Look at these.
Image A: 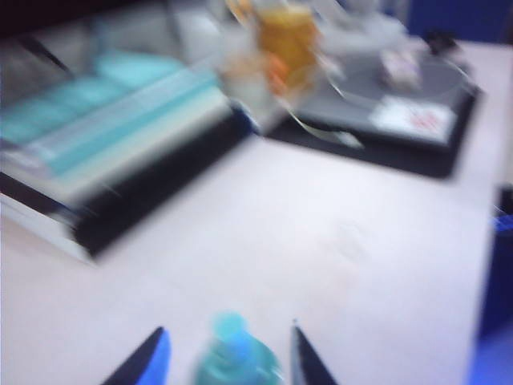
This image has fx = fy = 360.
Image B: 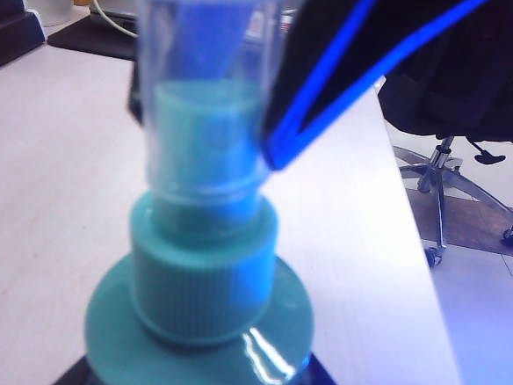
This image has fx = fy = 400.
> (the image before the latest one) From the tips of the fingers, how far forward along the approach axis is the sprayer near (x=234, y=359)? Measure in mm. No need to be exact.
Around 39 mm forward.
